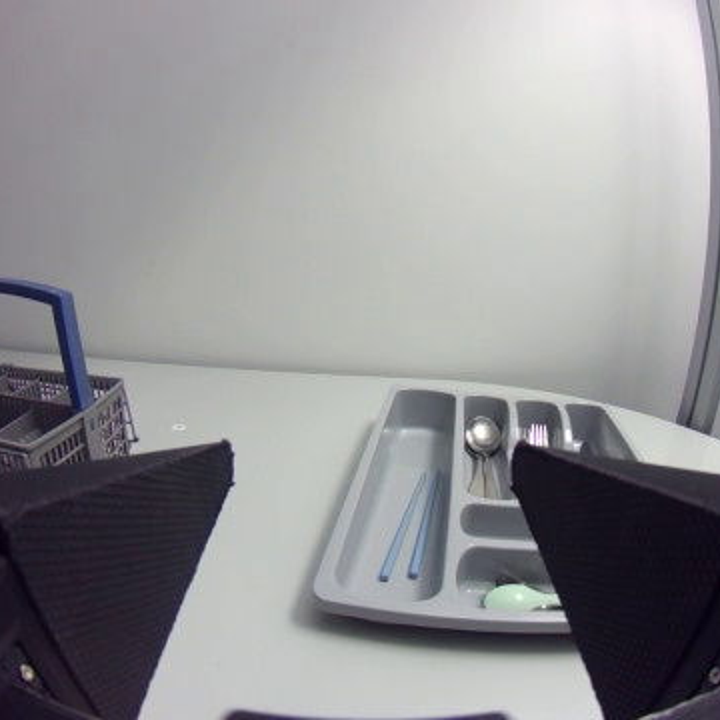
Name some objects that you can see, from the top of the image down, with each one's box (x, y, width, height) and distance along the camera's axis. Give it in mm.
1. gray cutlery tray: [312, 388, 322, 246]; 301 mm
2. metal spoon: [466, 416, 36, 82]; 529 mm
3. light green spoon: [484, 584, 78, 28]; 267 mm

